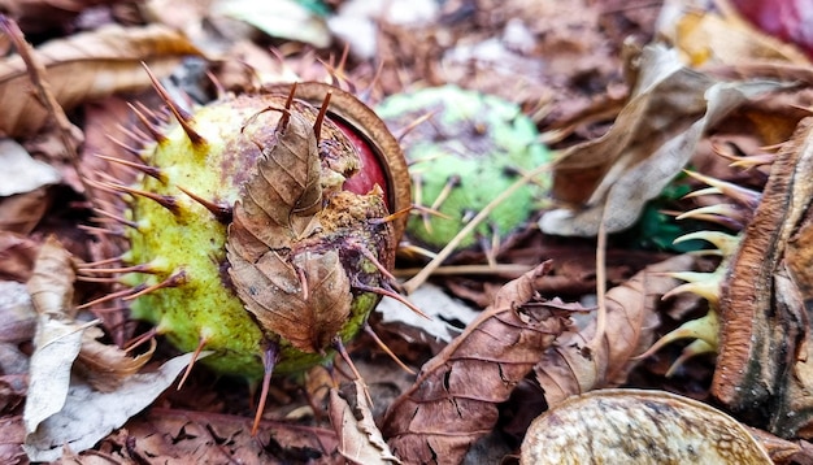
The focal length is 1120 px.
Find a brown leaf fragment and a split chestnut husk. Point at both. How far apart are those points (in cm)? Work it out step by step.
Brown leaf fragment: pixel (617, 337), depth ≈ 20.5 cm
Split chestnut husk: pixel (264, 226), depth ≈ 18.1 cm
Offset across the image ≈ 6.5 cm
Depth offset = 20.5 - 18.1 = 2.4 cm
Distance = √(offset across the image² + depth offset²) = √(6.5² + 2.4²) = 6.9 cm
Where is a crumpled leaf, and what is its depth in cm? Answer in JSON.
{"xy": [640, 144], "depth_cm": 22.5}
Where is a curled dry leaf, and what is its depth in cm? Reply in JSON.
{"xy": [272, 240], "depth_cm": 18.2}
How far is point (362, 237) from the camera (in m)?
0.191
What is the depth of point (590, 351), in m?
0.200
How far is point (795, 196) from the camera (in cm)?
19.6
